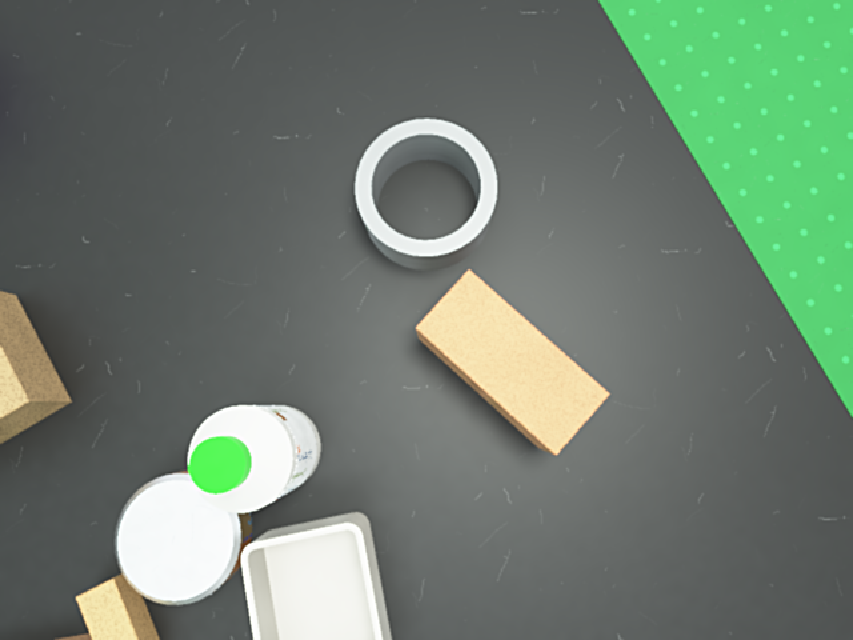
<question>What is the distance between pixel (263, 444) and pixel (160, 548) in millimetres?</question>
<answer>Around 133 mm</answer>
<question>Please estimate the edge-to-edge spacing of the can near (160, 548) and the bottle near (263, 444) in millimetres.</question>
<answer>Around 8 mm</answer>
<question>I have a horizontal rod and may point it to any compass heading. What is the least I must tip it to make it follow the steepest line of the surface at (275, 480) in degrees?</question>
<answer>Around 56°</answer>
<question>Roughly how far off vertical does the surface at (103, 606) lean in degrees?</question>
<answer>Around 90°</answer>
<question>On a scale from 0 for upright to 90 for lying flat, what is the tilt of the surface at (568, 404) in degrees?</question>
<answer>Around 90°</answer>
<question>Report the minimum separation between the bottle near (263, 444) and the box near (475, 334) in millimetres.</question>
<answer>Around 99 mm</answer>
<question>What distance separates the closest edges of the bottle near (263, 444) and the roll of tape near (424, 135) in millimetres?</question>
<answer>Around 130 mm</answer>
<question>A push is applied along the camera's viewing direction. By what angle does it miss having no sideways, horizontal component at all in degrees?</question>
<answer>Around 8°</answer>
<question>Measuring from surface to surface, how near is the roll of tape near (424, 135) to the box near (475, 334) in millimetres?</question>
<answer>Around 20 mm</answer>
